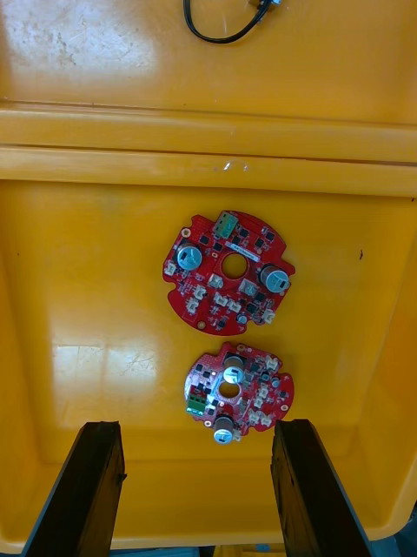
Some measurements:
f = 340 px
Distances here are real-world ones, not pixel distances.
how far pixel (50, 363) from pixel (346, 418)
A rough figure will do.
Going straight from pixel (50, 363) to pixel (346, 418) covers 271 millimetres.
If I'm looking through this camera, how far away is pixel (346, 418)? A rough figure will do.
Measured from the camera, pixel (346, 418) is 320 millimetres away.
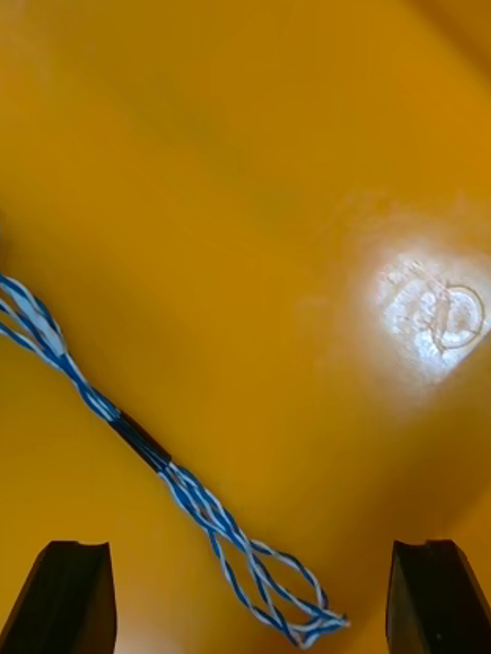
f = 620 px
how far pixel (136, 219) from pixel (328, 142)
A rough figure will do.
Going straight from pixel (136, 219) to pixel (328, 142) covers 53 millimetres.
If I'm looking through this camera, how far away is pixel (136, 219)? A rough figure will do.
Measured from the camera, pixel (136, 219) is 154 millimetres away.
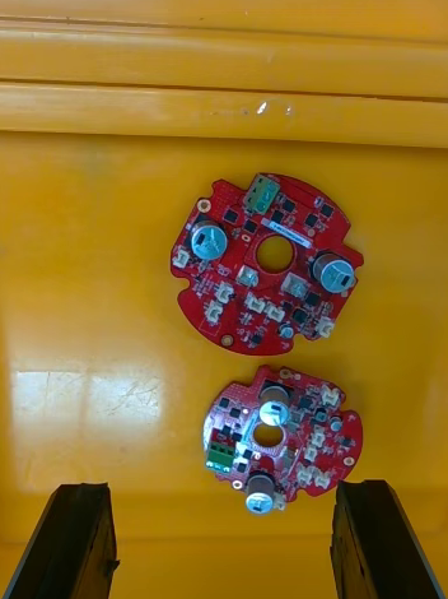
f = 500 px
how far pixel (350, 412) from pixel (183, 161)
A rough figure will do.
Going straight from pixel (350, 412) to pixel (183, 161) covers 166 millimetres.
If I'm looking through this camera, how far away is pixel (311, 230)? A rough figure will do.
Measured from the camera, pixel (311, 230) is 243 millimetres away.
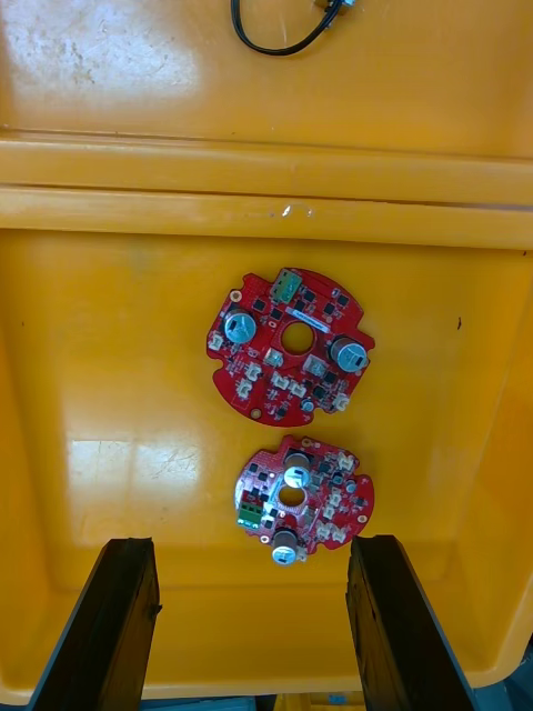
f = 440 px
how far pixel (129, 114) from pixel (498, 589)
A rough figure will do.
Going straight from pixel (129, 114) to pixel (498, 589) covers 351 millimetres.
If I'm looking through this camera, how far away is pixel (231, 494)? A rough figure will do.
Measured from the camera, pixel (231, 494) is 296 millimetres away.
